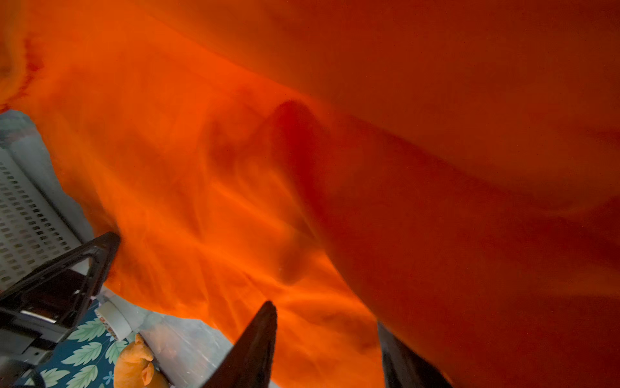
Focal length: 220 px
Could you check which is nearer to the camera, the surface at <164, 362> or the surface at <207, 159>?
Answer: surface at <207, 159>
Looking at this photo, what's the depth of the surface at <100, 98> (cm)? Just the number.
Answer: 13.8
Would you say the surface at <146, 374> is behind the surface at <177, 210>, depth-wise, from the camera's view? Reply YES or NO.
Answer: YES
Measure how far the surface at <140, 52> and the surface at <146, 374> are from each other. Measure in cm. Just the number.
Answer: 67.3
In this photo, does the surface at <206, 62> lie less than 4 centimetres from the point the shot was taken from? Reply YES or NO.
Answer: NO
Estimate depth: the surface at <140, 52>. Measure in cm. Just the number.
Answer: 10.9
